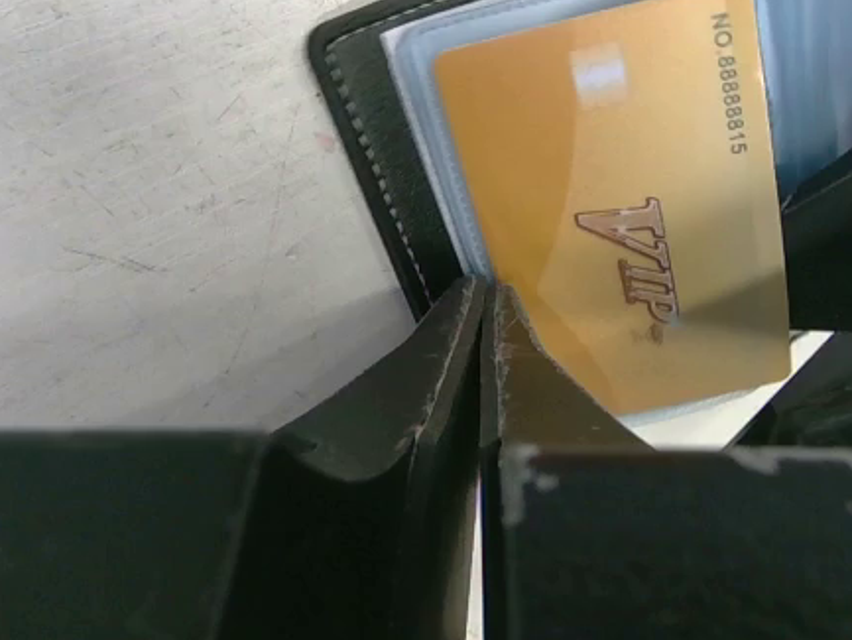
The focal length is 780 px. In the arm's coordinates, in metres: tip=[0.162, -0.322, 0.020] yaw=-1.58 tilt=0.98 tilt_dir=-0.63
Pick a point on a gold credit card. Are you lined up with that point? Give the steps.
Gold credit card: pixel (612, 192)
Spot straight below the gripper: (462, 292)
Offset right in the image ≈ 0.020 m
Offset up in the image ≈ 0.020 m
Image right, in the arm's axes = (cos(yaw), sin(yaw)) = (cos(-1.58), sin(-1.58)) = (-0.009, -1.000)
Image up, in the arm's axes = (-sin(yaw), cos(yaw)) = (1.000, -0.009)
Move = offset right × image right + offset up × image up = 0.020 × (-0.009, -1.000) + 0.020 × (1.000, -0.009) = (0.020, -0.020) m
New position = tip + move = (0.162, -0.322) + (0.020, -0.020) = (0.182, -0.342) m
Length of the move = √(0.020² + (-0.020)²) = 0.028 m
Lined up (within 0.02 m)? 0.028 ≥ 0.02, so no
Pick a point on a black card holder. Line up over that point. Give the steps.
Black card holder: pixel (363, 115)
Spot straight below the gripper: (462, 292)
Offset right in the image ≈ -0.023 m
Offset up in the image ≈ 0.035 m
Image right, in the arm's axes = (cos(yaw), sin(yaw)) = (cos(-1.58), sin(-1.58)) = (-0.009, -1.000)
Image up, in the arm's axes = (-sin(yaw), cos(yaw)) = (1.000, -0.009)
Move = offset right × image right + offset up × image up = -0.023 × (-0.009, -1.000) + 0.035 × (1.000, -0.009) = (0.035, 0.023) m
New position = tip + move = (0.162, -0.322) + (0.035, 0.023) = (0.197, -0.299) m
Length of the move = √(0.035² + 0.023²) = 0.042 m
Lined up already (within 0.02 m)? 0.042 ≥ 0.02, so no
